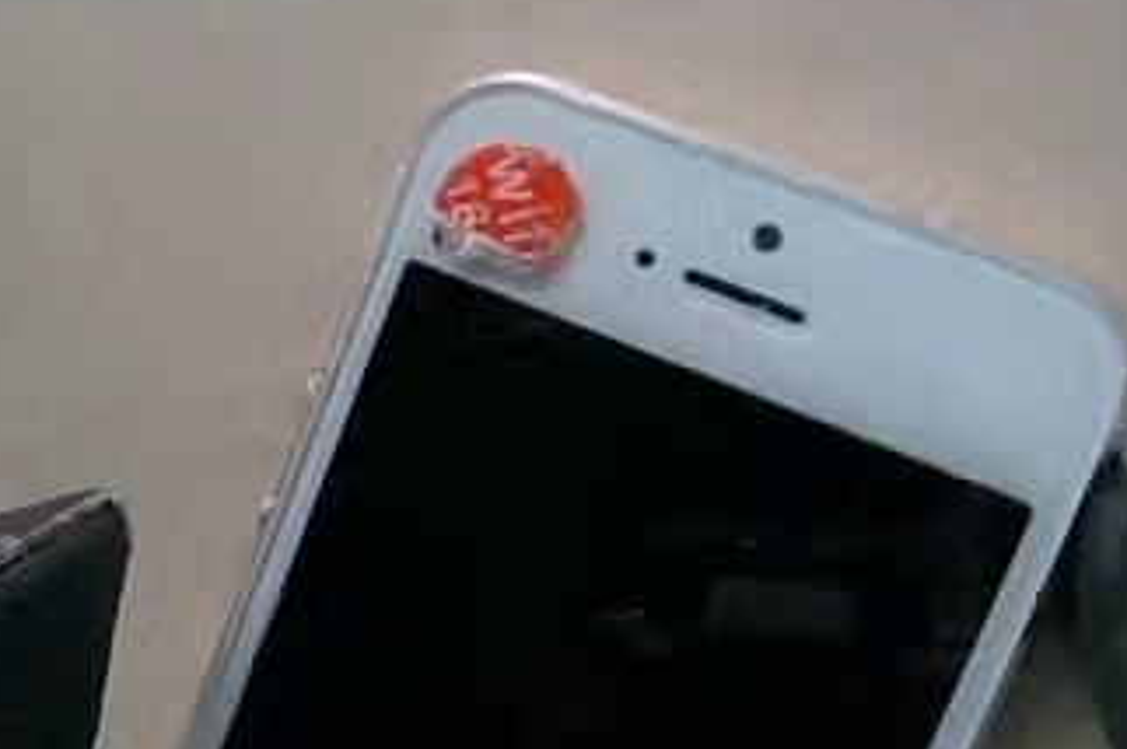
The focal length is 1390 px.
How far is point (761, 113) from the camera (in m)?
0.113
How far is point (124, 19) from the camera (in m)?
0.132
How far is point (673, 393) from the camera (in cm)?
10.6
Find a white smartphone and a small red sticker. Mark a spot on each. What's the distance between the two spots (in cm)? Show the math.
White smartphone: pixel (638, 740), depth ≈ 10.4 cm
Small red sticker: pixel (505, 201), depth ≈ 11.0 cm
Gap across the image ≈ 4.3 cm
Depth gap = 11.0 - 10.4 = 0.6 cm
Total distance = √(gap across the image² + depth gap²) = √(4.3² + 0.6²) = 4.3 cm
